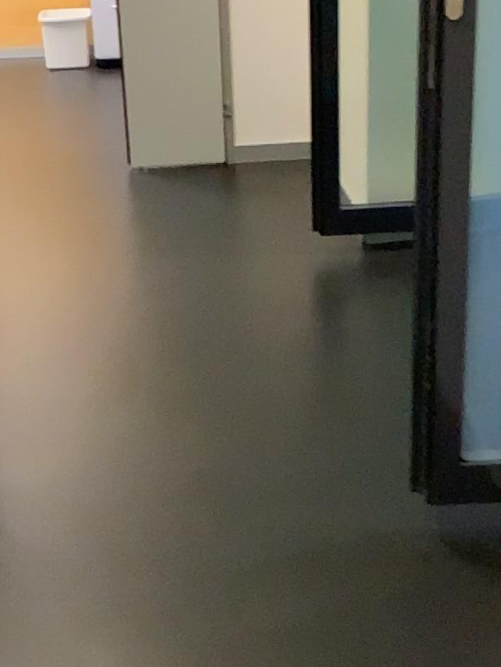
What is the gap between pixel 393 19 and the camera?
4.07 m

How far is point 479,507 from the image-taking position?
8.60 feet

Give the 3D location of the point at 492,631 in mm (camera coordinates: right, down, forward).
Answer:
(433, 533, 2355)

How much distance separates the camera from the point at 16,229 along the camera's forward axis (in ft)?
16.3

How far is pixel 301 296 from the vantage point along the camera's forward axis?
13.3ft

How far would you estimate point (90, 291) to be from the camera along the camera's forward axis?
13.9 ft

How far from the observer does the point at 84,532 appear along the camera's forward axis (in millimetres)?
2773

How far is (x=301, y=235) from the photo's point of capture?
15.5 ft

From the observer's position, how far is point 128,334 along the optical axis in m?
3.84

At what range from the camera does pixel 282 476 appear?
117 inches

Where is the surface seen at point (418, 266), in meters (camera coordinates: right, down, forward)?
(0.32, -0.13, 2.49)
